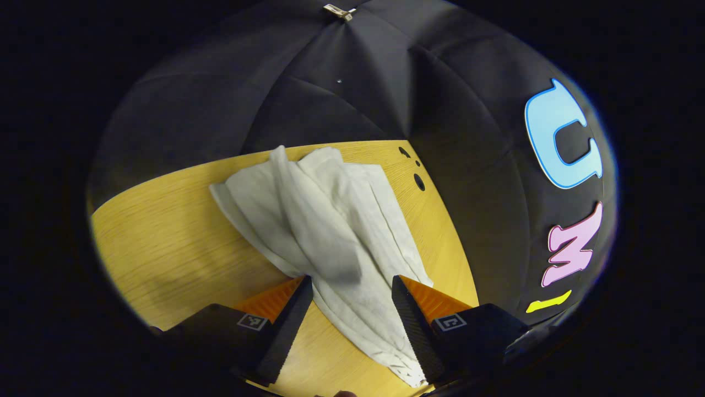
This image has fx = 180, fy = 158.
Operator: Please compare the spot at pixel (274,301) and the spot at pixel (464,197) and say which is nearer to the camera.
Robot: The spot at pixel (274,301).
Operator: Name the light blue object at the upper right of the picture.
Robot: A letter U
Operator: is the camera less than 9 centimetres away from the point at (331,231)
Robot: No.
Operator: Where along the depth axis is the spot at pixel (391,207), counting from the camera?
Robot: 27.6 centimetres.
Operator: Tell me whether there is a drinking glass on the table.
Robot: No, there is no drinking glass on the table.
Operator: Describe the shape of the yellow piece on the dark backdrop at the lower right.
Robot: A thin, straight bar
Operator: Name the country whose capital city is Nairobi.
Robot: Kenya
